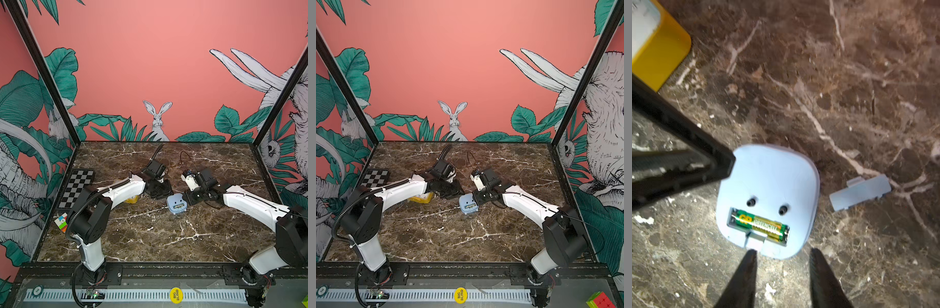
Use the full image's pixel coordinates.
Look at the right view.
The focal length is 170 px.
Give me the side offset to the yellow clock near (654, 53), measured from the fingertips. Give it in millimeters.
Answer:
Left 148 mm.
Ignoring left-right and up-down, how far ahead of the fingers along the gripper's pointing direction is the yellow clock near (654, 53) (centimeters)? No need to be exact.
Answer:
Roughly 16 cm.
